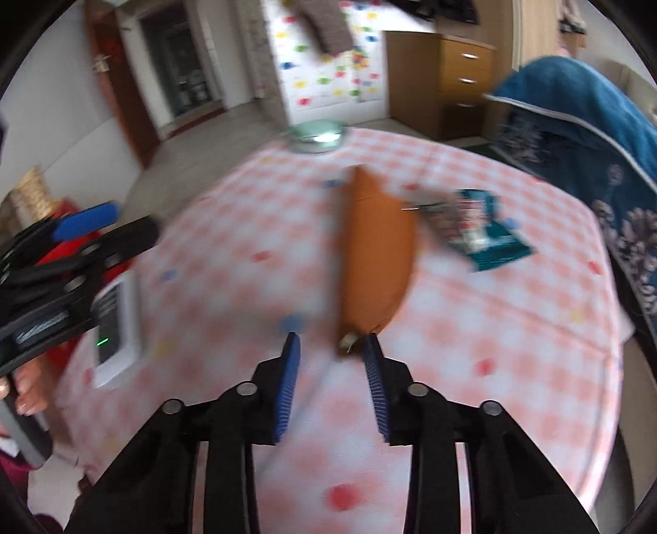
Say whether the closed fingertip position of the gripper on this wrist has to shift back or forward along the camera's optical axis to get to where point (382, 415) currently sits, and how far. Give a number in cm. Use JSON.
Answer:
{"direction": "back", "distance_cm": 5.4}

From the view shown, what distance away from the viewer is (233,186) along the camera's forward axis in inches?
9.34

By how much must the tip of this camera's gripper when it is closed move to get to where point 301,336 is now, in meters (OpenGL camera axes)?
(-0.018, 0.005, -0.006)

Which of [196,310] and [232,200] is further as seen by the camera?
[232,200]

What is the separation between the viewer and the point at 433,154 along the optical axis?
0.235 m

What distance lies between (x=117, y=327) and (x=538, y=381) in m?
0.274

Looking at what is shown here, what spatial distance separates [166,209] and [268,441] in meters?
1.342

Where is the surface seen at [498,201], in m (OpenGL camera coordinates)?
(0.149, 0.070, -0.183)

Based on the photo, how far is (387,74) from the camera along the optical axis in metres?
1.052

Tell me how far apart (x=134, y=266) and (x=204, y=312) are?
0.120 meters

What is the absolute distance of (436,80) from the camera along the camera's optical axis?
812 millimetres

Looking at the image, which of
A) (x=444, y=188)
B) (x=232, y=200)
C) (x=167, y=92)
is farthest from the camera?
(x=167, y=92)

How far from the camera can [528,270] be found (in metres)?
0.140

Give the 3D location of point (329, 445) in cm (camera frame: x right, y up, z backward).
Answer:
(-0.1, -7.8, -10.0)

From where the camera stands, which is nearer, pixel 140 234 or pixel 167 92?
pixel 140 234

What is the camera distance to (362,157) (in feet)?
0.788

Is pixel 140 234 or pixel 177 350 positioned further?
pixel 177 350

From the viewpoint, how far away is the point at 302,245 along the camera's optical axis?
0.175 metres

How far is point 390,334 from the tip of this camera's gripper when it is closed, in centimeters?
3.1

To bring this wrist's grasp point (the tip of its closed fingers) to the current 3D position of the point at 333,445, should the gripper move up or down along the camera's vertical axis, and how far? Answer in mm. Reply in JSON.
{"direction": "down", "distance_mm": 41}

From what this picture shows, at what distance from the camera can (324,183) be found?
0.711 feet

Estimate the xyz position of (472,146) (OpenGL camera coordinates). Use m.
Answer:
(0.721, 0.682, -1.020)

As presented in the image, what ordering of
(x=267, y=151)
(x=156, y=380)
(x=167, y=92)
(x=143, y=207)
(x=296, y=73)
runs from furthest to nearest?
(x=167, y=92)
(x=143, y=207)
(x=296, y=73)
(x=267, y=151)
(x=156, y=380)

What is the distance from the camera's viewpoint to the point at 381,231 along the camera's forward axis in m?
0.156

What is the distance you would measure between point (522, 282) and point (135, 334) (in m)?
0.260

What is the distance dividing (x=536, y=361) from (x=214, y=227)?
25.7cm

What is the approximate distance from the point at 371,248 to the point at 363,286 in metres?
0.026
